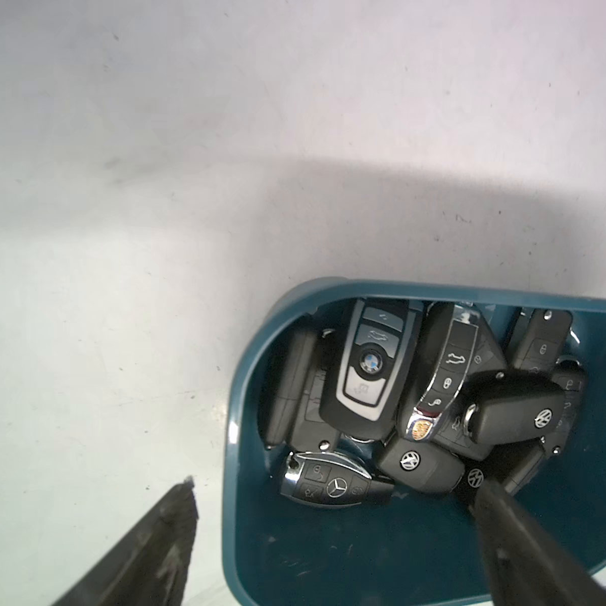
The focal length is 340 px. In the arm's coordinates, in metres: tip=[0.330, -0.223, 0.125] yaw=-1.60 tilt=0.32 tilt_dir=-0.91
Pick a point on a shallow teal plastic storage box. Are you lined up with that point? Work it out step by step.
Shallow teal plastic storage box: at (395, 554)
Spot straight below the gripper: (287, 376)
Gap right in the picture ≈ 0.057 m
Gap up in the picture ≈ -0.109 m
Picture right, in the arm's axes = (cos(yaw), sin(yaw)) = (cos(-1.60), sin(-1.60)) = (-0.029, -1.000)
Picture up, in the arm's axes = (-sin(yaw), cos(yaw)) = (1.000, -0.029)
Move = gap right * picture right + gap up * picture up = 0.057 * (-0.029, -1.000) + (-0.109) * (1.000, -0.029) = (-0.111, -0.054) m
Target = tip + move = (0.330, -0.223) + (-0.111, -0.054) = (0.219, -0.277) m
Distance to move = sqrt((-0.111)^2 + (-0.054)^2) = 0.123 m
Lined up (within 0.02 m)? 0.123 >= 0.02, so no
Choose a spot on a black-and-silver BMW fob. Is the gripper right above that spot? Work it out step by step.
Black-and-silver BMW fob: at (371, 364)
Spot straight below the gripper: (287, 376)
Gap right in the picture ≈ 0.040 m
Gap up in the picture ≈ 0.003 m
Picture right, in the arm's axes = (cos(yaw), sin(yaw)) = (cos(-1.60), sin(-1.60)) = (-0.029, -1.000)
Picture up, in the arm's axes = (-sin(yaw), cos(yaw)) = (1.000, -0.029)
Move = gap right * picture right + gap up * picture up = 0.040 * (-0.029, -1.000) + 0.003 * (1.000, -0.029) = (0.002, -0.040) m
Target = tip + move = (0.330, -0.223) + (0.002, -0.040) = (0.332, -0.263) m
Distance to move = sqrt(0.002^2 + (-0.040)^2) = 0.040 m
Lined up (within 0.02 m)? 0.040 >= 0.02, so no
